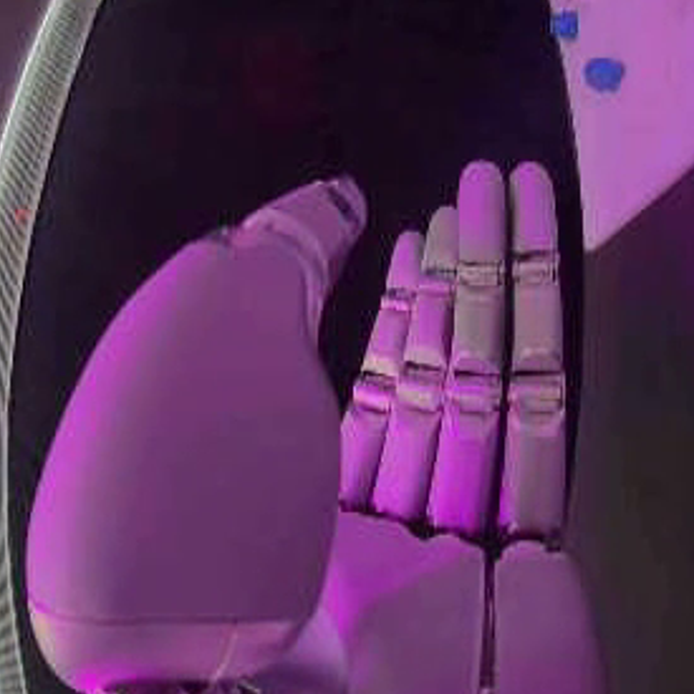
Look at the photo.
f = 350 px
Question: whats closer to the camera the point at (205,56) or the point at (16,463)
Answer in JSON.
Answer: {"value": "point at (205,56)"}

Question: What's the range from the camera to the point at (89,137) in mm? Answer in JSON.
Answer: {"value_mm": 928}

Question: How far does the point at (23,203) lie from the point of view of this shot in mm? Answer in JSON.
Answer: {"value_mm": 909}

Question: The point at (16,463) and the point at (87,220): distance in mm? Answer in JSON.
Answer: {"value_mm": 900}

Question: Please give distance of the point at (64,238) from the point at (205,56). (Unit: mm) Answer in JSON.
Answer: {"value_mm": 740}

Question: I want to know how far the point at (64,238) is from the camera. (Unit: mm) Answer in JSON.
Answer: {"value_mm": 923}

